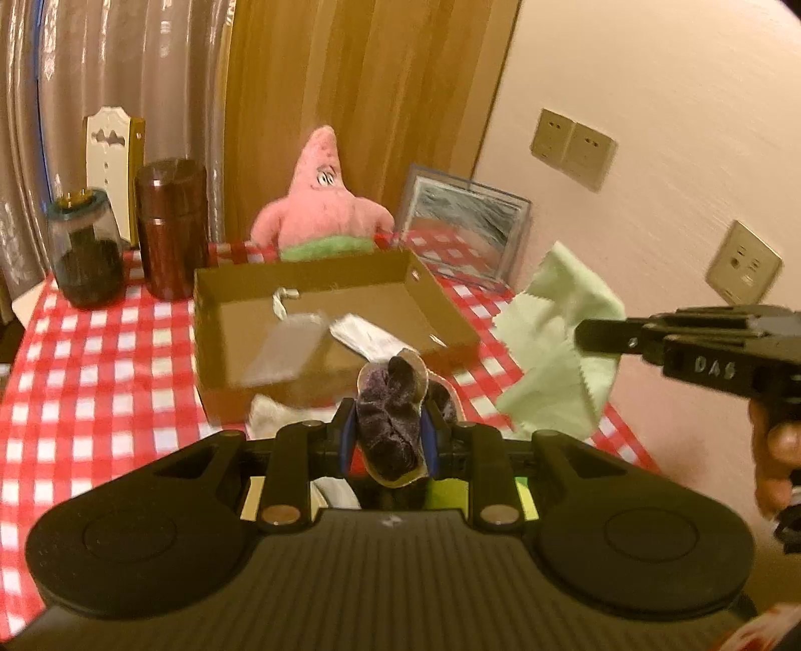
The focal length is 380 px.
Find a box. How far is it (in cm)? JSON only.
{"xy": [388, 288], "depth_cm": 61.0}
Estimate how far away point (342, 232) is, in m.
0.541
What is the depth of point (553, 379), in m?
0.224
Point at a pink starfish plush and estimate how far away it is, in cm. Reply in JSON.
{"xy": [318, 220], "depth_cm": 52.3}
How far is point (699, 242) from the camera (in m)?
0.344
